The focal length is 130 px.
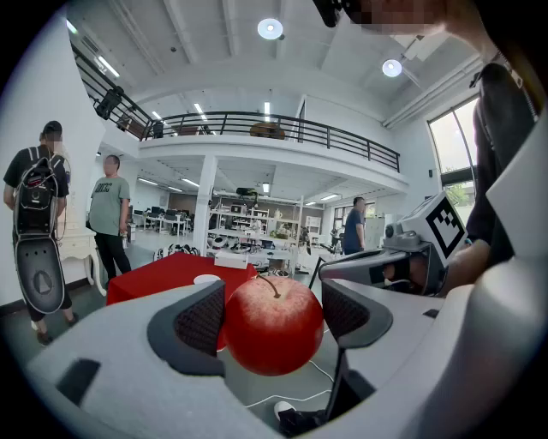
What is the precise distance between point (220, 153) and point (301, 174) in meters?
2.363

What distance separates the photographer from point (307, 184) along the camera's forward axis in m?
4.651

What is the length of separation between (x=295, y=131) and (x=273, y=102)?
283.2 centimetres

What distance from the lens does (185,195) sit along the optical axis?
6.559 m

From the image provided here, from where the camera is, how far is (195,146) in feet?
8.092

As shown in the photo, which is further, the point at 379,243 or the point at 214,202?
the point at 214,202

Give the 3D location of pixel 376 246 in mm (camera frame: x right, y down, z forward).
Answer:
(3291, 918, 3507)

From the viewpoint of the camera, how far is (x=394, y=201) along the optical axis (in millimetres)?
3384

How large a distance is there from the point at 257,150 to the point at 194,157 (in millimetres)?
1516

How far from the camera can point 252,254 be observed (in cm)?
266.0

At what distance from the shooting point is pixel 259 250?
298.4 centimetres

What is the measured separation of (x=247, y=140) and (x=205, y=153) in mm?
997

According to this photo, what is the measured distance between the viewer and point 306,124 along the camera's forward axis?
295.2 cm

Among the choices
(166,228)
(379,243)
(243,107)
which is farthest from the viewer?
(166,228)

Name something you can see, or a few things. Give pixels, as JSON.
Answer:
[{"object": "apple", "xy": [275, 325]}]

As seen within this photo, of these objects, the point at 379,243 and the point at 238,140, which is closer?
the point at 238,140

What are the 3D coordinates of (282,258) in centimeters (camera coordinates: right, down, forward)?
(17.6, 85.4, 265.6)

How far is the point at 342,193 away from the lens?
17.596 feet
